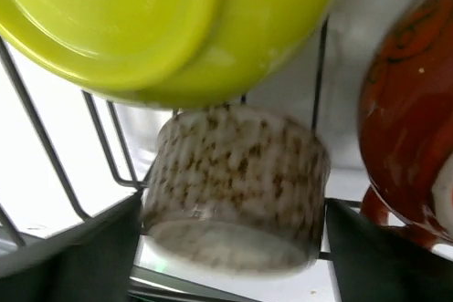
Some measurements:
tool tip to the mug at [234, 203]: 4 centimetres
